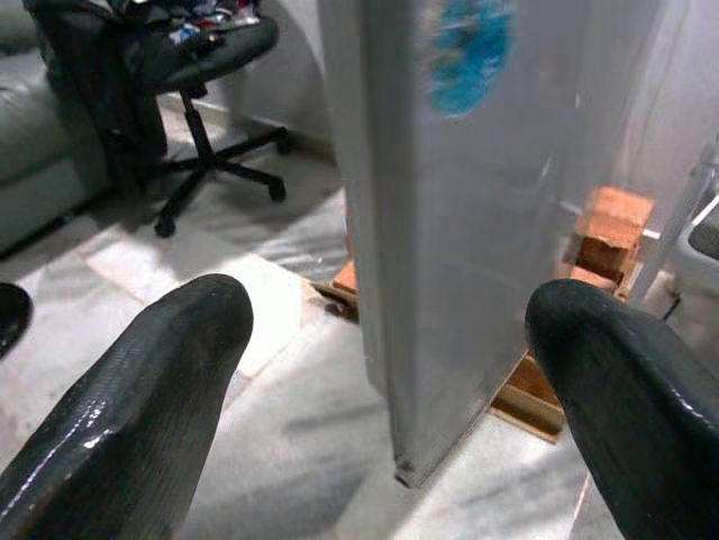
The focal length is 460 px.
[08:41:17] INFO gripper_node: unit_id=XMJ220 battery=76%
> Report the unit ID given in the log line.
The unit ID is XMJ220.
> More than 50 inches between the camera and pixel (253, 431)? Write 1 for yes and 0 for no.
0
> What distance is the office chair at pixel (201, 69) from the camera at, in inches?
43
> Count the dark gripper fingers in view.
Two fingers
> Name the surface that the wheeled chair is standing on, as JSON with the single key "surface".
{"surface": "floor"}
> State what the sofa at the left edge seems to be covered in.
Leather or imitation leather
